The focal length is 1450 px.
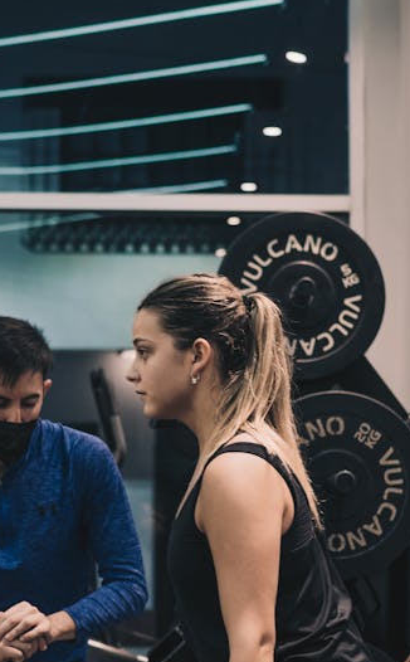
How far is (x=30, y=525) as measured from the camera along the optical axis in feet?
10.2

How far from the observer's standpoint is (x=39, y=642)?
9.65ft

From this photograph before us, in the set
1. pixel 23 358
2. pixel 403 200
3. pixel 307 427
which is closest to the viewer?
pixel 23 358

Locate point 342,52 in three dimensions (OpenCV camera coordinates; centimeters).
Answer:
(60, -122, 650)

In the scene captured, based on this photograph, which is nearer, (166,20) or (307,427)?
(307,427)

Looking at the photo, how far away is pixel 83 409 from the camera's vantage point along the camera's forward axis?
6238 millimetres

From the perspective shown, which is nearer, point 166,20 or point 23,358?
point 23,358

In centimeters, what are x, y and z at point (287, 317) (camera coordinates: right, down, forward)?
(21, -3, 374)

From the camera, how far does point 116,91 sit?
6471mm

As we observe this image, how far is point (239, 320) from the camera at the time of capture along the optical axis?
2.39 metres

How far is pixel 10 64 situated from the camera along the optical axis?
6.47 m

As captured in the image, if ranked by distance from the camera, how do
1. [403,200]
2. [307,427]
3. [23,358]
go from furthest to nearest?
[403,200] → [307,427] → [23,358]

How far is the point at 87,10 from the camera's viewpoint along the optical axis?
6524 mm

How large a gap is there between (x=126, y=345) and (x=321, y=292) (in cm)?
262

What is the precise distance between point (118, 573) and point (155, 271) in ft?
11.0

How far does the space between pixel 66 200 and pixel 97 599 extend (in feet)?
11.3

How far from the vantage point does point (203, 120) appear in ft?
21.0

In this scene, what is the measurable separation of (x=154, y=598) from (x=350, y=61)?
2.50 m

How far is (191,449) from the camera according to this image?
352 centimetres

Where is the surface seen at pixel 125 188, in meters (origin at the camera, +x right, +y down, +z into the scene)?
(-0.35, -0.62, 6.38)

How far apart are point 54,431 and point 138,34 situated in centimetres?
363

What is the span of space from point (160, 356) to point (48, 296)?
157 inches

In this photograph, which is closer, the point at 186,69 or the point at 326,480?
the point at 326,480
